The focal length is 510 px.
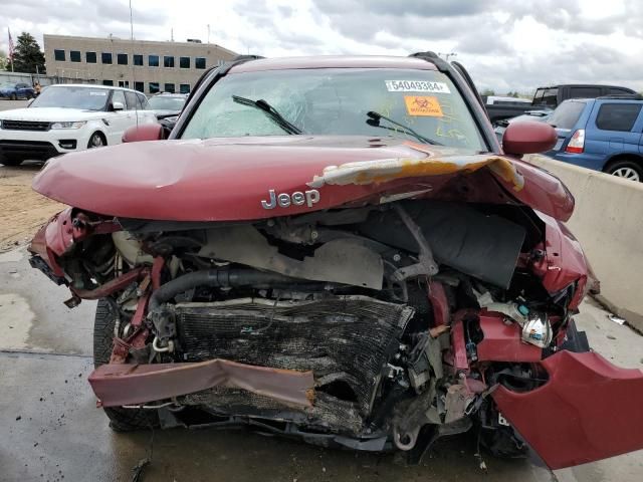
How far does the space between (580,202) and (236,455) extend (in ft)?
14.8

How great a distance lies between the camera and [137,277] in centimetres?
217

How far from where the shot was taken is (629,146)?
8.52 meters

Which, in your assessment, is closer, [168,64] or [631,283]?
[631,283]

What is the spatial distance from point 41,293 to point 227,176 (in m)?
3.60

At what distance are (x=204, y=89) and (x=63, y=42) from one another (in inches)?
2623

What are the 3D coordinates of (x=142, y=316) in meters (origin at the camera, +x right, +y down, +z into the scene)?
(-0.72, 0.31, 2.07)

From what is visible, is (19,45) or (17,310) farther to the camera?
(19,45)

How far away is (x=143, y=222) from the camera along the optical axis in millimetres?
1763

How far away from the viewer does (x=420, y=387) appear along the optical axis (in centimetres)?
203

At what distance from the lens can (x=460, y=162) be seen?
1.55 meters

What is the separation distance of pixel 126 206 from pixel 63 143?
9091 millimetres

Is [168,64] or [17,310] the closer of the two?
[17,310]

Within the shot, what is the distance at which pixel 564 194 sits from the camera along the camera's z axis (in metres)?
1.79

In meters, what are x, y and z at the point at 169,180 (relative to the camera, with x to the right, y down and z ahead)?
(-0.49, -0.19, 1.65)

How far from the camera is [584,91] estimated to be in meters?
13.8

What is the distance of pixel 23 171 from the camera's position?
10078 mm

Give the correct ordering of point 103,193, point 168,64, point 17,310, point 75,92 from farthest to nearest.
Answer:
point 168,64 → point 75,92 → point 17,310 → point 103,193

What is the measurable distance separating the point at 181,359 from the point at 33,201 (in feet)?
22.5

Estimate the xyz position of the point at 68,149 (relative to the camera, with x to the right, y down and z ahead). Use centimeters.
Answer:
(-469, -171, 954)

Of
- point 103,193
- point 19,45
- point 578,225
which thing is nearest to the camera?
point 103,193

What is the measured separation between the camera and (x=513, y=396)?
1.81m

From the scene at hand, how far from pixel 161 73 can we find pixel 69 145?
54.4 meters
